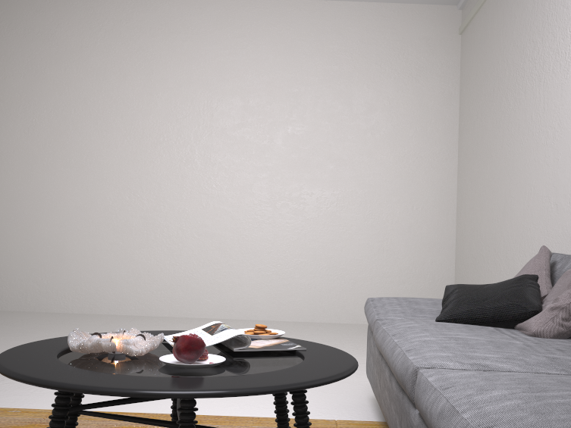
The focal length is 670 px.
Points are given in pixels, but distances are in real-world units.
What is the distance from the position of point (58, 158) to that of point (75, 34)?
1.26m

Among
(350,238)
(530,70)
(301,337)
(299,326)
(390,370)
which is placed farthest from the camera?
(350,238)

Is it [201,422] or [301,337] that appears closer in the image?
[201,422]

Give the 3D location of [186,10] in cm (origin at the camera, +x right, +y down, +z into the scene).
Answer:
(-99, -204, 675)

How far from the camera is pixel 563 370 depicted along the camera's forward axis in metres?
1.88

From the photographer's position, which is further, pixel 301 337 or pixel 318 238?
pixel 318 238

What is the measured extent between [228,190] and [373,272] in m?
1.64

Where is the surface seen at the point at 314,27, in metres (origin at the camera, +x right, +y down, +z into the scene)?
(0.29, -1.87, 6.70)

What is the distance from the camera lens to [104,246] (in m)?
6.67

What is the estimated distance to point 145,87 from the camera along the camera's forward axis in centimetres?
673

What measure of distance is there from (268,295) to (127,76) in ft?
8.48

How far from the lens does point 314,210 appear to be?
261 inches

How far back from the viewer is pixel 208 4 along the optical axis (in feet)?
22.1

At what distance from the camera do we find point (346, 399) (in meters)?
3.33

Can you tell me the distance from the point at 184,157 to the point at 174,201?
1.49 feet

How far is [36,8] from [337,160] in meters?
3.37

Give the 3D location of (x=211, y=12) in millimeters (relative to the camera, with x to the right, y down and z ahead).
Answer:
(-744, -2022, 6746)

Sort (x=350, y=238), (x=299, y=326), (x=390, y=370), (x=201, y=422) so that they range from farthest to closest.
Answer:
(x=350, y=238) > (x=299, y=326) > (x=201, y=422) > (x=390, y=370)

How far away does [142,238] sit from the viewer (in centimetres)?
666

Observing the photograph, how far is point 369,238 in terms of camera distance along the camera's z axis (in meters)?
6.59

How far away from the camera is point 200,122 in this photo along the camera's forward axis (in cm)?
670

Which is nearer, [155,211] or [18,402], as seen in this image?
[18,402]

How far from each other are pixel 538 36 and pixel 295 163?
2865 millimetres
